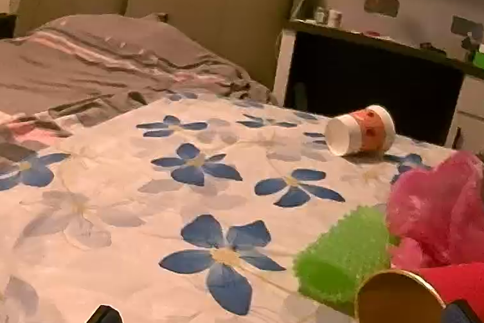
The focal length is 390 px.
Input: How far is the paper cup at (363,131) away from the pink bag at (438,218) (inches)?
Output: 10.9
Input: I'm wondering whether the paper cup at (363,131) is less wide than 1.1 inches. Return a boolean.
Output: false
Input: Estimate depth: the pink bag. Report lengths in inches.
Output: 11.0
